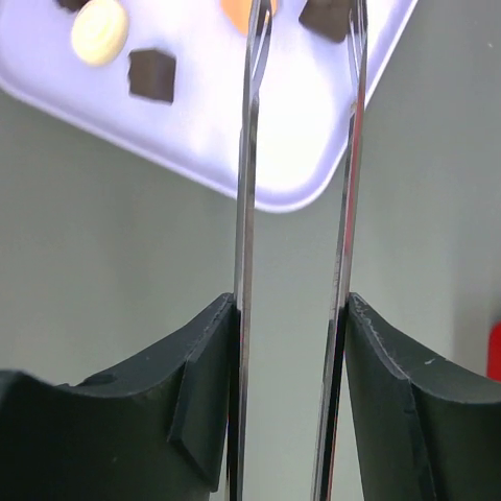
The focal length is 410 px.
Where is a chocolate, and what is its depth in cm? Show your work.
Position in the image: (150, 65)
Endpoints: (150, 98), (153, 49)
Span in the image = √((153 − 150)² + (98 − 49)²) = 49 px
Physical span ≈ 2.6 cm
Depth = focal length × physical span / span in the image = 410 × 2.6 / 49 = 21.8 cm
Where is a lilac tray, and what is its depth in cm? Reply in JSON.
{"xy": [190, 136], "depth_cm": 25.1}
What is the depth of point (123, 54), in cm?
24.1
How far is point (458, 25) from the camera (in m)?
0.236
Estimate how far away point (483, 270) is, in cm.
27.2
